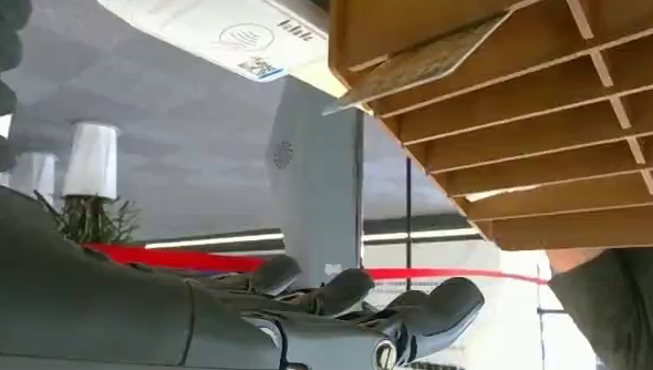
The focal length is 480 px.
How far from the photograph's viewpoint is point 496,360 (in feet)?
14.293

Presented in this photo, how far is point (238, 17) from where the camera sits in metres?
0.245

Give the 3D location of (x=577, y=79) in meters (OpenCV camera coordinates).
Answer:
(0.100, -0.042, 0.189)

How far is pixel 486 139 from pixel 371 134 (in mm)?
2629

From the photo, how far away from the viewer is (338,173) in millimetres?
1472

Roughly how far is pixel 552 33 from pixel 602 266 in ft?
2.181

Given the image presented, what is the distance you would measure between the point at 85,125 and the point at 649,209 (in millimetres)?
2909

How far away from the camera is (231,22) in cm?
25.1

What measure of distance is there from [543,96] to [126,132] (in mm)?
2959

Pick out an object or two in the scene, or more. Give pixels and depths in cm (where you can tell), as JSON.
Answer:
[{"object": "card", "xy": [412, 63]}, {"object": "reader", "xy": [206, 2], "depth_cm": 23.4}]

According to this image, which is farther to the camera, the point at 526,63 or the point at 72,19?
the point at 72,19

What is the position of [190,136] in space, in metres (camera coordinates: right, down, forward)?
(-0.812, -0.289, 2.885)

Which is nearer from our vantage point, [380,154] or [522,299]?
[380,154]

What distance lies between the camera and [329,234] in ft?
4.581

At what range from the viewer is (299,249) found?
1.355 meters

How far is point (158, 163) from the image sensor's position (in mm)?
3451

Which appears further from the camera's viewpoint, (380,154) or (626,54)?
(380,154)

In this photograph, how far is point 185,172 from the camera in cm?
365.2
